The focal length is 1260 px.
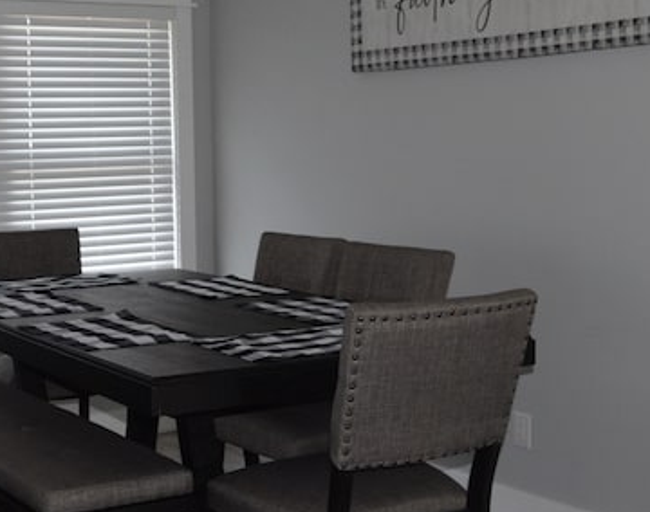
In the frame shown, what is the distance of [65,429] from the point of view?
314 centimetres

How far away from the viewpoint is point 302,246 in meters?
4.05

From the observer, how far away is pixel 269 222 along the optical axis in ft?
17.3

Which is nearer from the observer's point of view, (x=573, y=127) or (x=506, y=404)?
(x=506, y=404)

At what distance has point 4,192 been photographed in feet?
16.8

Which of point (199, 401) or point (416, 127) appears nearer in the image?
point (199, 401)

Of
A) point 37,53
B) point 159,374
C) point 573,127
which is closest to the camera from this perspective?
point 159,374

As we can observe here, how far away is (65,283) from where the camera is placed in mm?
3926

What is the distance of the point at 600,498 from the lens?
3855 mm

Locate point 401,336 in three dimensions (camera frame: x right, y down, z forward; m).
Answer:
(0.15, 0.15, 2.40)

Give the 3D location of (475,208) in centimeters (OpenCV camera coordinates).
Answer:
(51, -16, 423)

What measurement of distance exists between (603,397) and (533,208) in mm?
636

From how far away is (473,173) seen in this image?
4.23m

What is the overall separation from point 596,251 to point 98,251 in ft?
7.85

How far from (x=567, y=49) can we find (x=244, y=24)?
6.31ft

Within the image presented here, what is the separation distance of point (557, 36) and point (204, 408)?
1887mm

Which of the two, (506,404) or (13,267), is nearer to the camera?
(506,404)

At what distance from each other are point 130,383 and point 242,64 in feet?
10.1

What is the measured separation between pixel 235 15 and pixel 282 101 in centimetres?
51

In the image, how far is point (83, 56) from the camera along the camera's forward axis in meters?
5.29

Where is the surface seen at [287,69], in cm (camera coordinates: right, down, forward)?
(-15, -76, 511)

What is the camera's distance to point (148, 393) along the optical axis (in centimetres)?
245

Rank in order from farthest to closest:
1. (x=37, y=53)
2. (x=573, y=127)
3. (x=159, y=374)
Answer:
(x=37, y=53) → (x=573, y=127) → (x=159, y=374)
